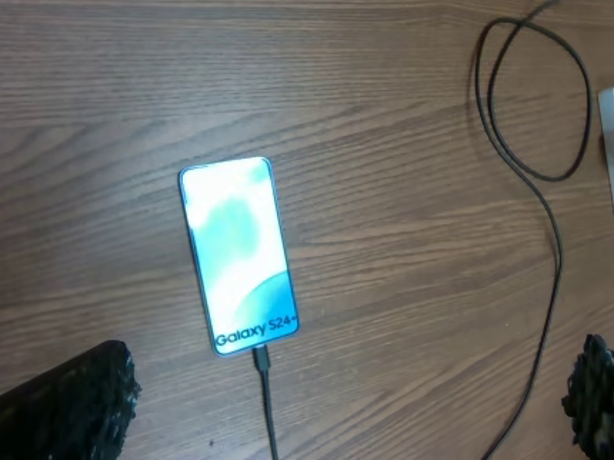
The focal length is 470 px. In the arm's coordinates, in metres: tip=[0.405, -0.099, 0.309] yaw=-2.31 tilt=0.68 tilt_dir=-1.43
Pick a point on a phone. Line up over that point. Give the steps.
Phone: at (227, 187)
Where the gripper would land: (179, 260)
Offset right in the image ≈ 0.035 m
Offset up in the image ≈ 0.061 m
Image right, in the arm's axes = (cos(yaw), sin(yaw)) = (cos(-2.31), sin(-2.31)) = (-0.674, -0.739)
Image up, in the arm's axes = (-sin(yaw), cos(yaw)) = (0.739, -0.674)
Move = offset right × image right + offset up × image up = 0.035 × (-0.674, -0.739) + 0.061 × (0.739, -0.674) = (0.021, -0.067) m
Goal = tip + move = (0.405, -0.099) + (0.021, -0.067) = (0.426, -0.166) m
Length of the move = √(0.021² + (-0.067)²) = 0.070 m
Already lined up (within 0.02 m)? 0.070 ≥ 0.02, so no
